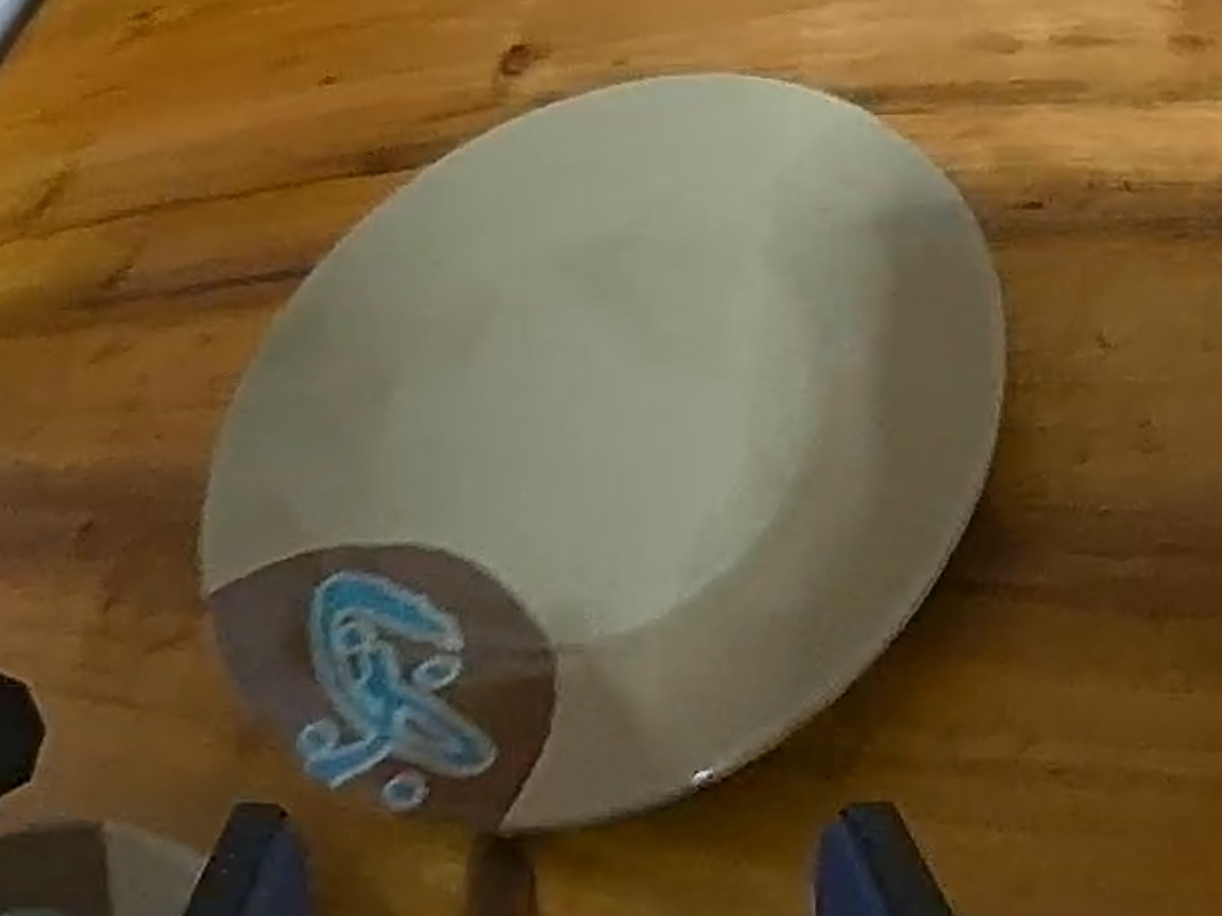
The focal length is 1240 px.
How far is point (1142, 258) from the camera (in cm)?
19.1
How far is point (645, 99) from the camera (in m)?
0.24
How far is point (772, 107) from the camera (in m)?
0.22
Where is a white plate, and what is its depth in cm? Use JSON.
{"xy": [625, 429], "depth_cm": 21.2}
